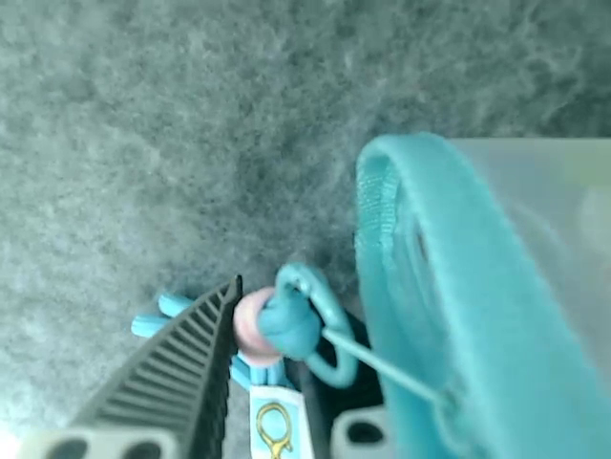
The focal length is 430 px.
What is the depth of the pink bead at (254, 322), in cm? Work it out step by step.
Physical size ≈ 2.4 cm
Edge pixels: (251, 292), (260, 367)
Size in pixels = √((260 − 251)² + (367 − 292)²) = 76 px
Distance from the camera = focal length × physical size ÷ size in pixels = 430 × 2.4 ÷ 76 = 13.6 cm
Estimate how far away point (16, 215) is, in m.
0.12
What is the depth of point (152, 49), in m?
0.11
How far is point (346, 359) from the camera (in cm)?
11.1
